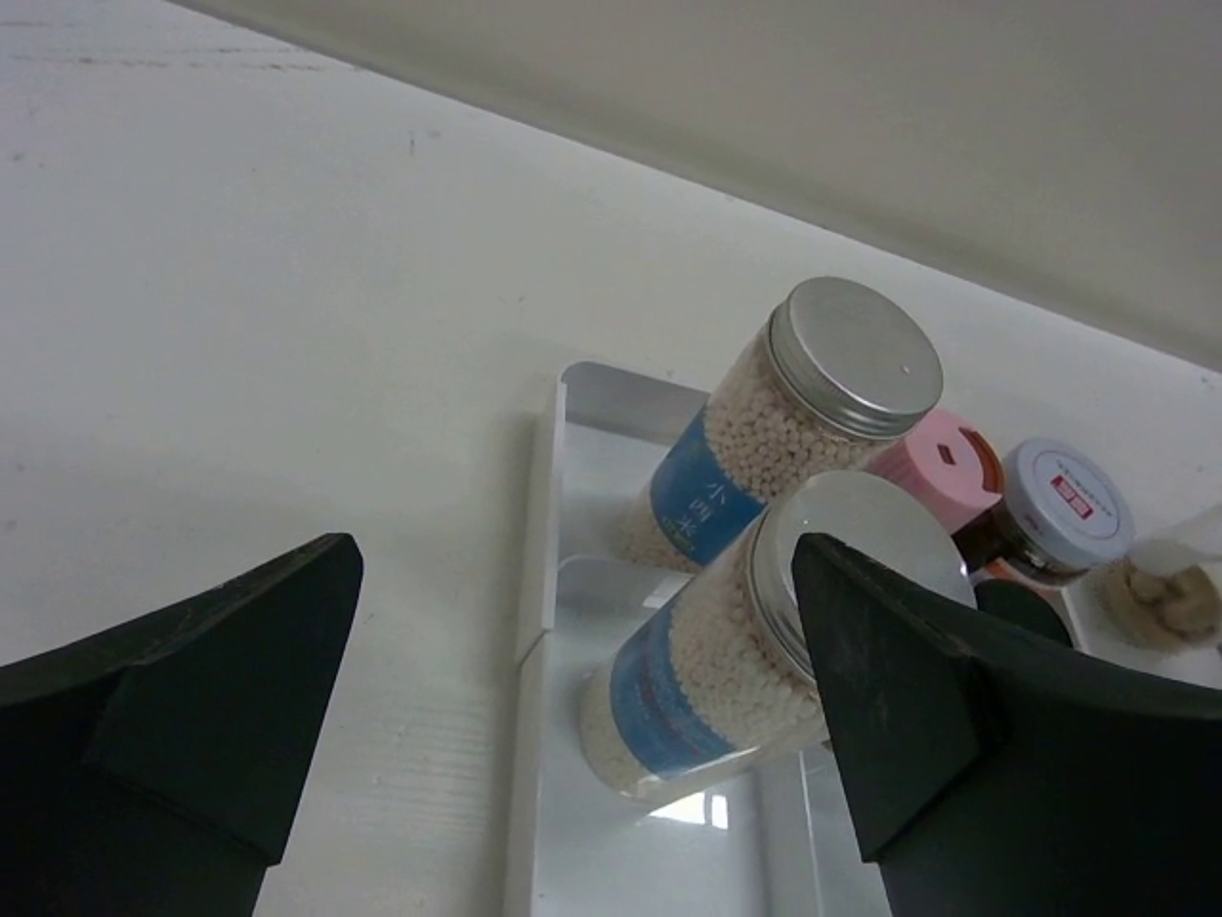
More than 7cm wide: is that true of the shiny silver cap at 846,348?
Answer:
No.
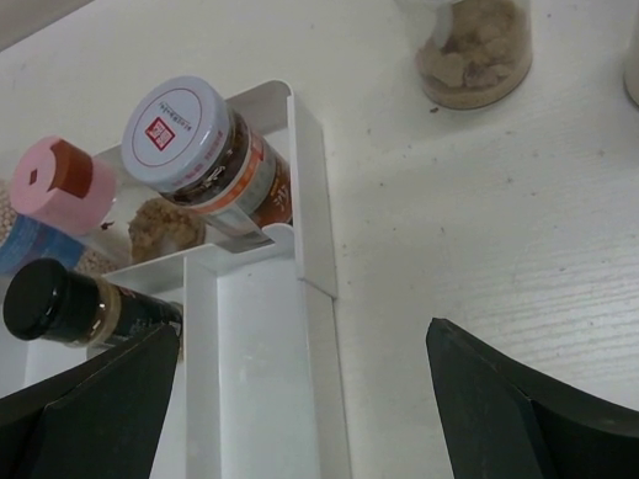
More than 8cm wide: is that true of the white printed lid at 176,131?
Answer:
No.
